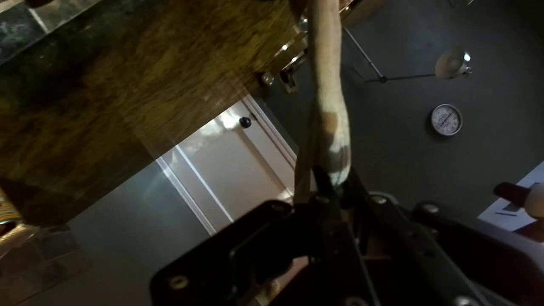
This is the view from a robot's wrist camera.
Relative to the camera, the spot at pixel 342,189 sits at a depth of 15 cm.
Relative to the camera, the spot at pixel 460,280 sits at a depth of 8 cm.
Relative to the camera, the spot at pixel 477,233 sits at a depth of 10 cm.
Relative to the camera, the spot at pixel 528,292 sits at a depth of 9 cm.
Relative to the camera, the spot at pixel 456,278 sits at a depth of 8 cm.
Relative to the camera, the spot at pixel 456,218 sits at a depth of 11 cm.
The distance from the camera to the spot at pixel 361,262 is 8 cm.
